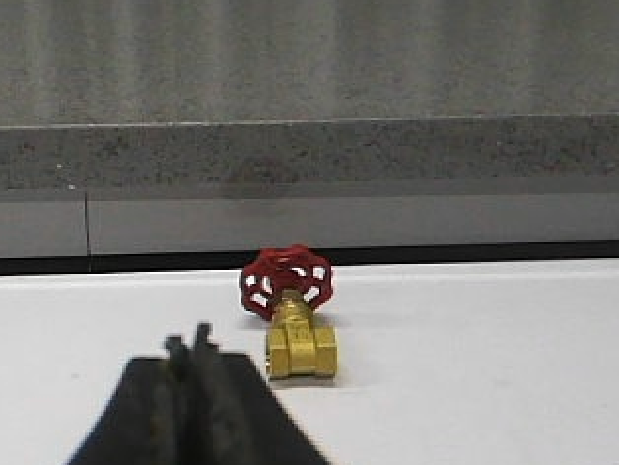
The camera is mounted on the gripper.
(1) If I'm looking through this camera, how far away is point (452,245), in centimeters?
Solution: 62.9 cm
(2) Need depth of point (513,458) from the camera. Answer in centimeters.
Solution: 44.9 cm
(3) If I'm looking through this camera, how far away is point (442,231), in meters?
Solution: 0.623 m
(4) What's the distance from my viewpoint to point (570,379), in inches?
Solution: 20.0 in
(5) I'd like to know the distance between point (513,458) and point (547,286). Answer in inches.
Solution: 6.8 in
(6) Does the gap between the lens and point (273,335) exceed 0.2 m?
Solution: yes
